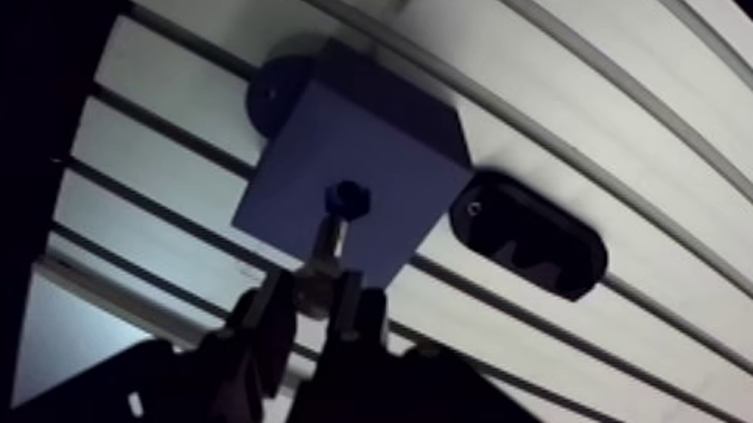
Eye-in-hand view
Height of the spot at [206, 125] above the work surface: 0 mm.
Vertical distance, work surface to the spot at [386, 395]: 196 mm.
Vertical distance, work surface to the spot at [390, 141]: 70 mm.
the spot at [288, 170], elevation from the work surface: 71 mm.
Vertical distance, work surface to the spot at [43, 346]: 16 mm.
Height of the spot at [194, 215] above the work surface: 0 mm.
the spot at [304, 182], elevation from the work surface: 71 mm.
